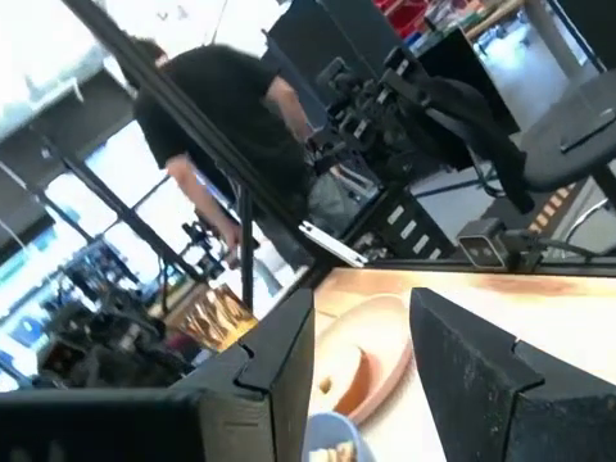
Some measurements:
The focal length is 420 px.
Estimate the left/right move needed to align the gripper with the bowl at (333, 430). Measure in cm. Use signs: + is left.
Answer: 0.3
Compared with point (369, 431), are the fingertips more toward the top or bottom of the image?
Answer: top
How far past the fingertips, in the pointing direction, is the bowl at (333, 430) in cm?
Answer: 16.8
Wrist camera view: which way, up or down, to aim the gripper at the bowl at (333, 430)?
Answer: down
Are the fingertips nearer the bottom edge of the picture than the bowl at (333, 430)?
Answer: no
